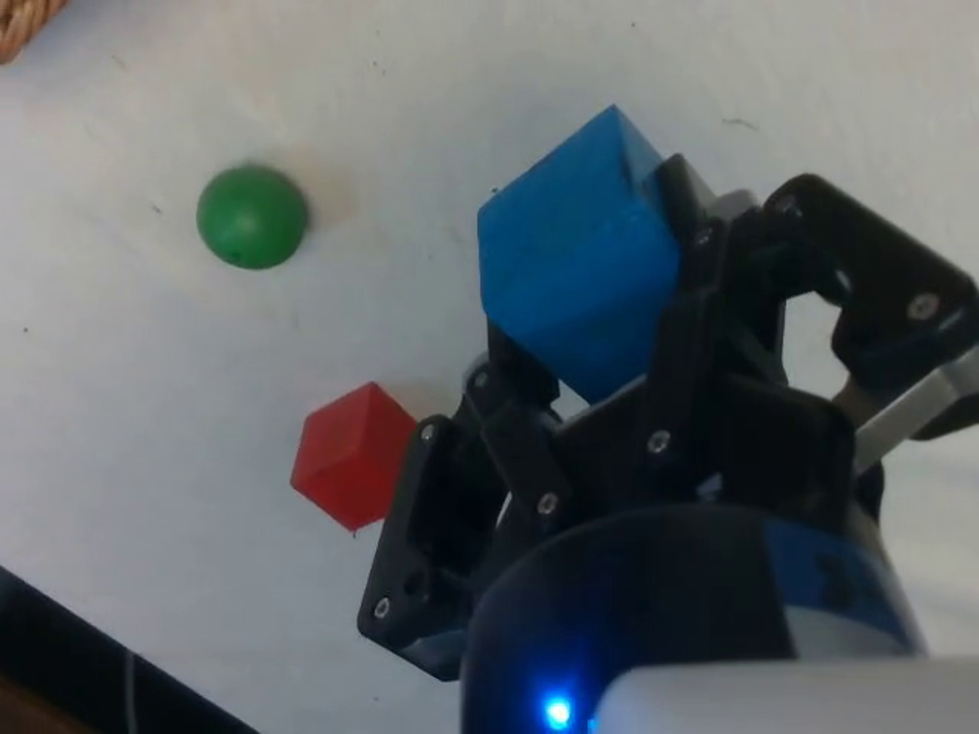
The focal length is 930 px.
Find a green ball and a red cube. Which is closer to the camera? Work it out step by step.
Green ball: at (253, 214), depth ≈ 38.0 cm
Red cube: at (354, 453), depth ≈ 46.1 cm
Compare the depths: 38.0 < 46.1
Closer to the camera: green ball
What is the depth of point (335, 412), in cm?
49.7
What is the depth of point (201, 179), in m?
0.411
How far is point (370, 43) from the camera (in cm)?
36.6
